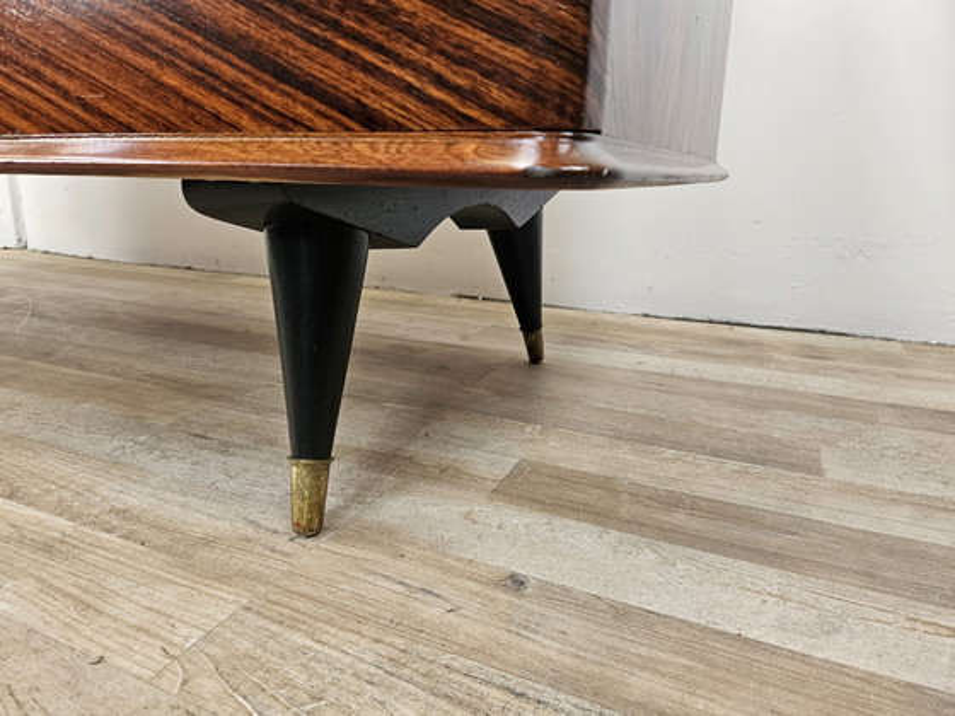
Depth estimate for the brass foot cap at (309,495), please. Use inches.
22.7 in
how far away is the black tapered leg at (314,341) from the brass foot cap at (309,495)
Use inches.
3.2 in
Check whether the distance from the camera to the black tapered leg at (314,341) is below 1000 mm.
yes
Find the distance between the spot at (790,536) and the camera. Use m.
0.595 m
